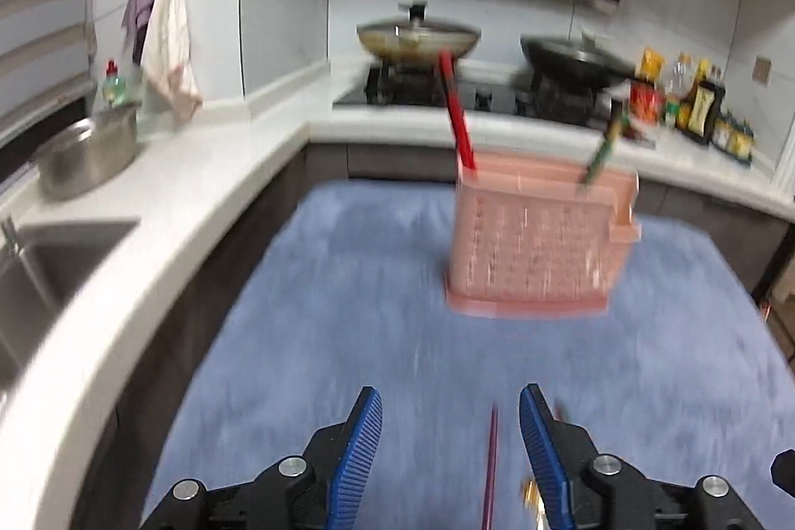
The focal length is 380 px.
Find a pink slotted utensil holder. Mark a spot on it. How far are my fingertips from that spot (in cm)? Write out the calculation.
Where the fingertips would meet: pixel (447, 393), depth ~ 13.1 cm
Pink slotted utensil holder: pixel (541, 247), depth ~ 33.0 cm
Forward = object depth - fingertip depth = 33.0 - 13.1 = 19.9 cm
Right of the fingertips ~ 8.3 cm
Down from the fingertips ~ -7.8 cm
Straight-line distance = sqrt(forward**2 + right**2 + down**2) = sqrt(19.9**2 + 8.3**2 + (-7.8)**2) = 22.9 cm
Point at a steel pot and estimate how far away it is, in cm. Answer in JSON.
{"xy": [411, 38], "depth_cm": 69.3}
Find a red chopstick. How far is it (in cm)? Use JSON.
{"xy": [463, 141], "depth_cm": 31.6}
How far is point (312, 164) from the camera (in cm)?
72.0
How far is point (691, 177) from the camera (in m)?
0.700
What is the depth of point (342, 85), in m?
0.896
